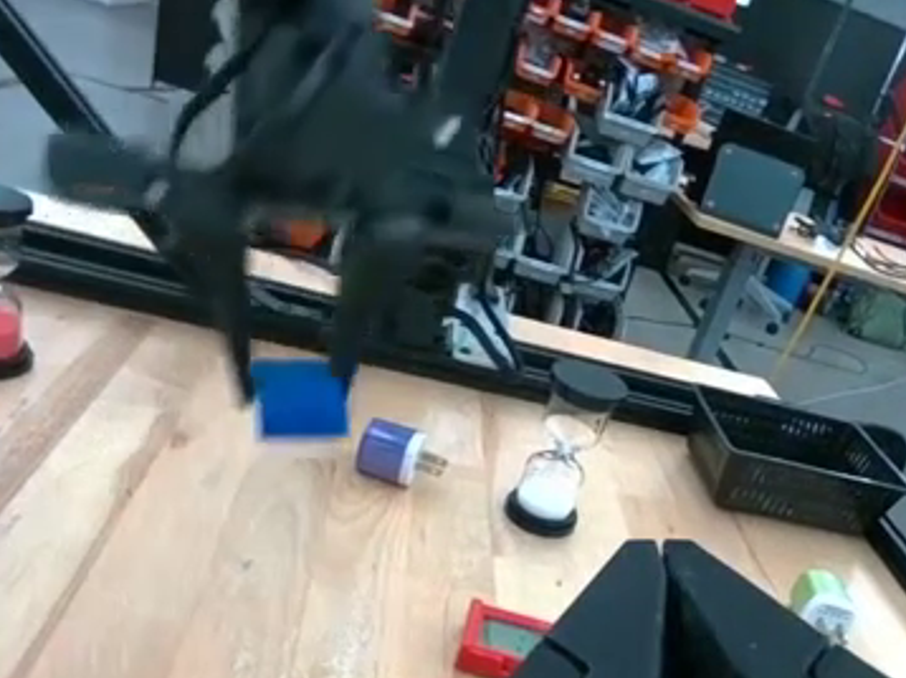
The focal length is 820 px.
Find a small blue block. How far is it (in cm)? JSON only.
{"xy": [302, 398], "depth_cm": 31.0}
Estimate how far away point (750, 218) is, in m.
2.163
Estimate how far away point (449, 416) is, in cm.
59.1
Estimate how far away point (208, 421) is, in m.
0.487
